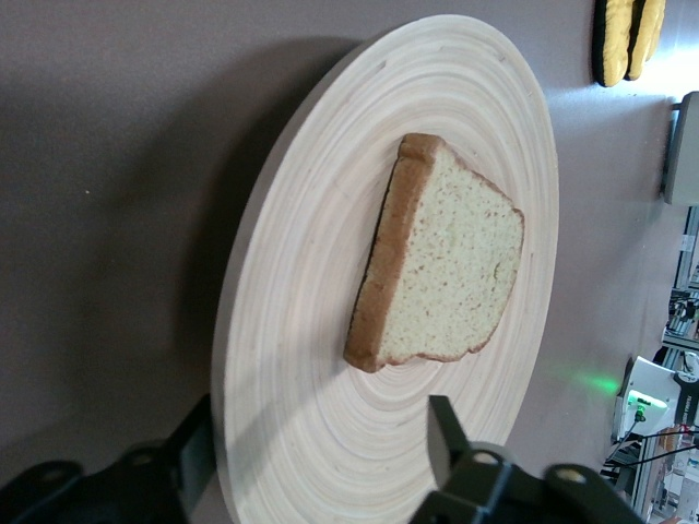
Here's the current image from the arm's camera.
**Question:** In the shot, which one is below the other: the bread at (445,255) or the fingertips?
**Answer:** In the shot, the fingertips are below the bread at (445,255).

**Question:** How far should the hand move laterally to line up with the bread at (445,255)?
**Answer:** Compared with the fingertips, the bread at (445,255) sits off to the side by 0.06 meters right.

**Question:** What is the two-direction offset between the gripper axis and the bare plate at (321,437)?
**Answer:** Pointing the fingers straight at the bare plate calls for a shift of 0.00 meters left and 0.02 meters down.

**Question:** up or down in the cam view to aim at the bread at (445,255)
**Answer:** From the wrist cam's viewpoint, getting the tool on the bread at (445,255) means going up.

